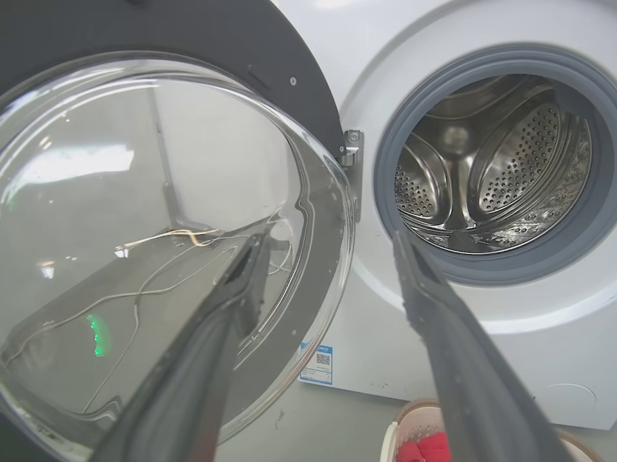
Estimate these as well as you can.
> Is the point at (x=94, y=237) more remote from the camera than the point at (x=535, y=269)? Yes or no?
No.
> How far is the point at (x=399, y=366) from the point at (x=598, y=312) (millimeters)? A rough figure will do. Leave out the unit.
332
> I want to know how far the point at (x=598, y=312) is from the camera. [millimeters] A rough figure will do. Leave out the unit.
425
> Estimate the distance between the camera and the point at (x=301, y=434). [millimeters] A rough figure will do. Leave out the unit.
604
> How far into the scene is the point at (x=399, y=366), counting from the camera (millimeters)? A rough figure will do. Leave out the unit.
580
> At what distance from the camera does the point at (x=434, y=167) appear (millimeters)? A rough figure will do. Leave out the unit.
775
